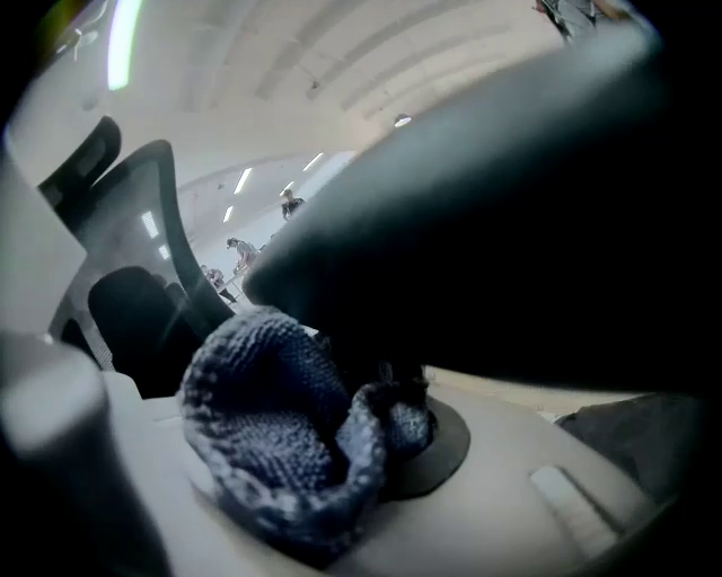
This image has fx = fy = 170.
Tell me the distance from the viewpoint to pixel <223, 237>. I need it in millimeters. Around 3791 mm.
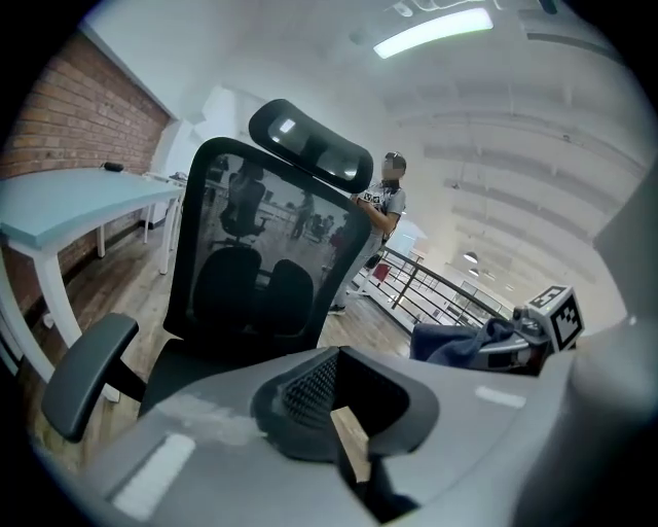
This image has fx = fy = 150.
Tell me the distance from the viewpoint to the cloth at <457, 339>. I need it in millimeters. Around 171 mm.
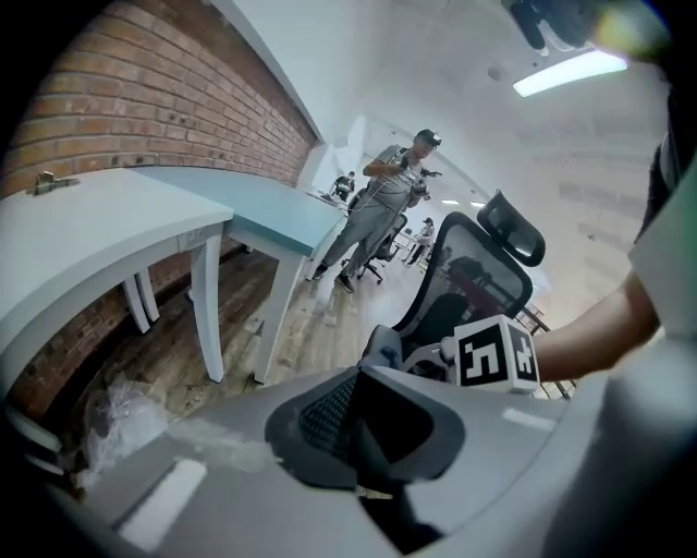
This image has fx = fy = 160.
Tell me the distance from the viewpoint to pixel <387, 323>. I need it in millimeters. Around 1667 mm.
